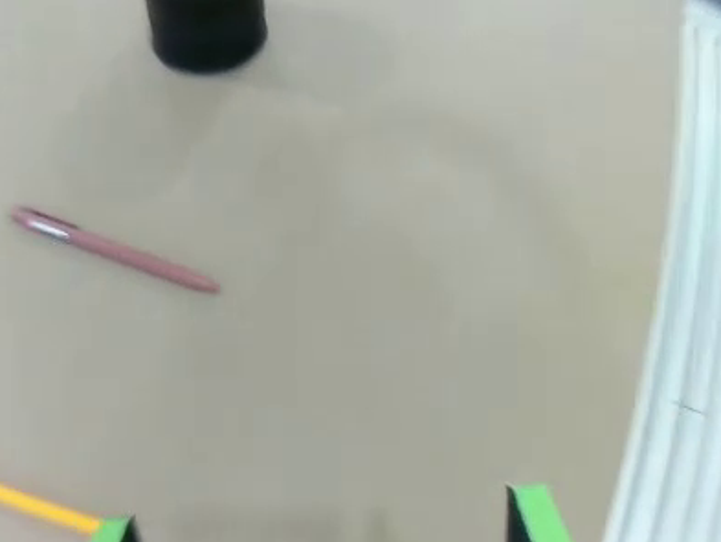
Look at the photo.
Of pixel 371,531 and pixel 158,171, the one nearer the lens is pixel 371,531.
The camera sees pixel 193,348 at a depth of three hundred sixty-four millimetres.
The Euclidean distance from pixel 195,195 to pixel 707,383 measures four hundred fifty-six millimetres.
The distance from the camera to pixel 369,105 is four hundred forty millimetres.
Looking through the camera, pixel 707,383 is about five hundred thirty-six millimetres away.
From where the picture was taken, pixel 195,195 is about four hundred one millimetres away.
Pixel 178,100 is at a depth of four hundred twenty-eight millimetres.
